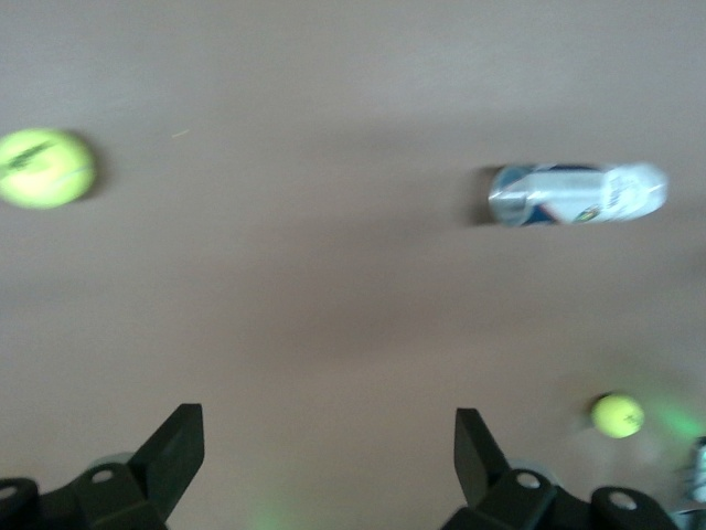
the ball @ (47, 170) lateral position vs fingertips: 26.0 cm left
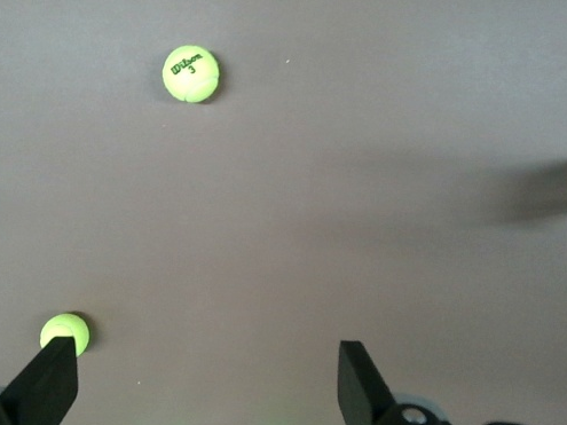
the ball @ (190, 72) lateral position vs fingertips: 4.5 cm left
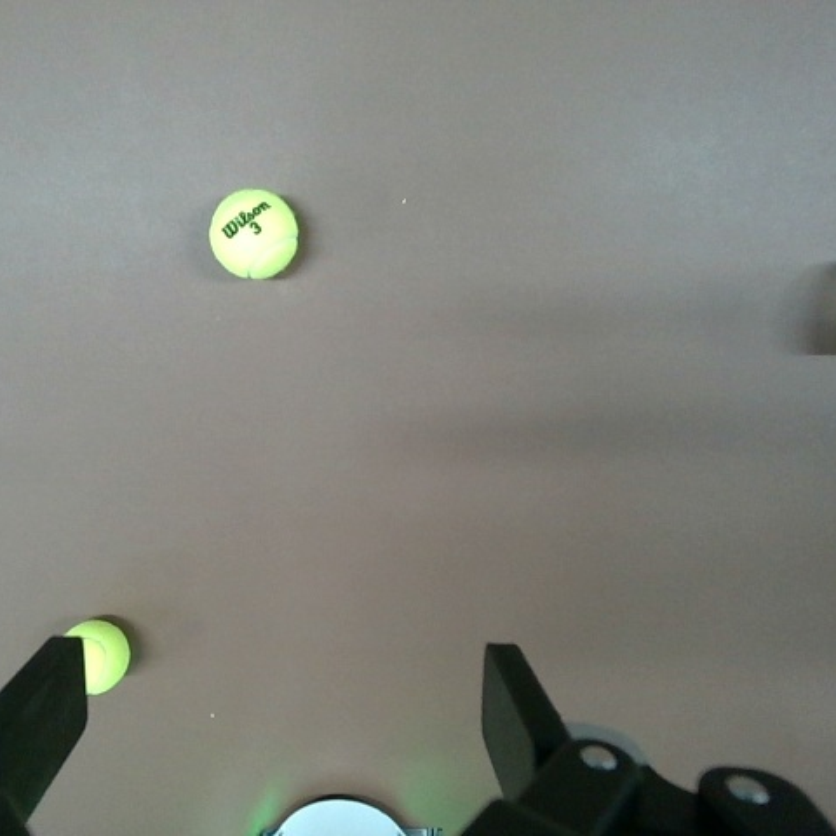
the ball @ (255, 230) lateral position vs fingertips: 4.5 cm left
